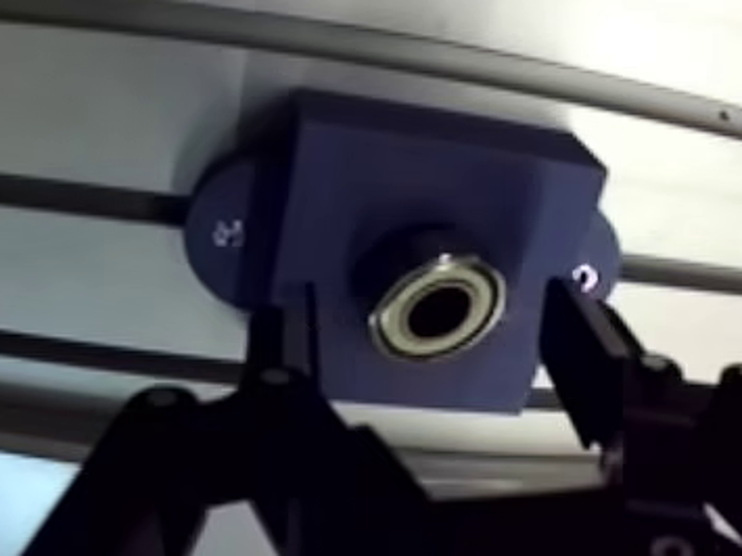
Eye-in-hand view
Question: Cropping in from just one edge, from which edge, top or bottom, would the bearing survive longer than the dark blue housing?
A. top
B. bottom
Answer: A.

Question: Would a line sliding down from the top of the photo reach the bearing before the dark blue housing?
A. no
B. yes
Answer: A.

